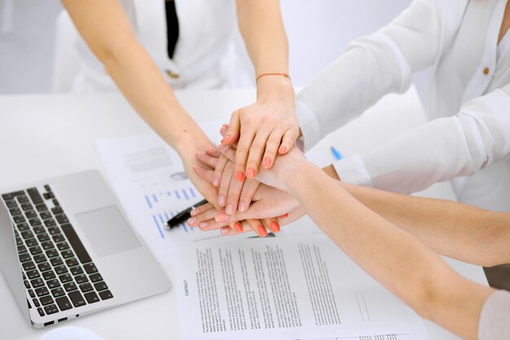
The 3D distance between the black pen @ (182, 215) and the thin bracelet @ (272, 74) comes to 31 cm.
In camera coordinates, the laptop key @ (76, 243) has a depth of 159 cm.
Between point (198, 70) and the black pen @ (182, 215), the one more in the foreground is the black pen @ (182, 215).
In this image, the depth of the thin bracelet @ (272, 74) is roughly 180 cm.
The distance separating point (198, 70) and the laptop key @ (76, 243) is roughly 72 cm.
